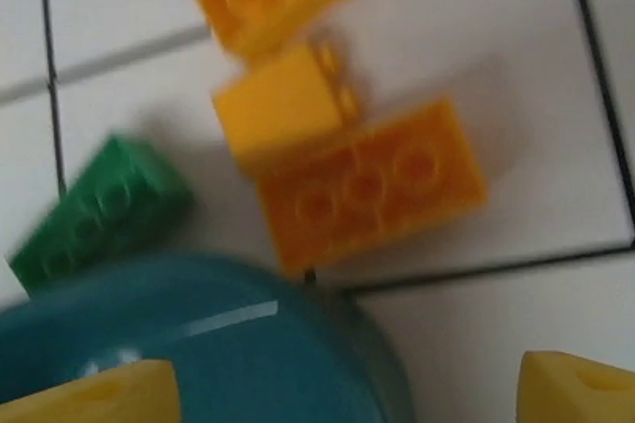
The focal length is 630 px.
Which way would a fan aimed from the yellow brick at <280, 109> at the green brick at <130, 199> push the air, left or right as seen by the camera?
Left.
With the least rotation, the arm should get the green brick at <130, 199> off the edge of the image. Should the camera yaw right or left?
Right.
